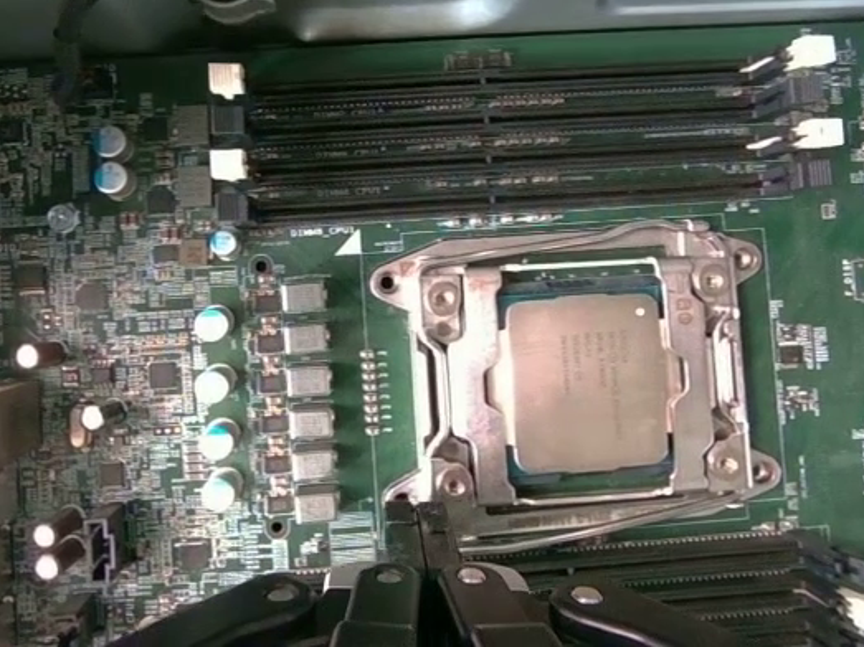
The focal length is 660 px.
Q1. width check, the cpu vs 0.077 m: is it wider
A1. nope

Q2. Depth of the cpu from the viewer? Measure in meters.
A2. 0.161 m

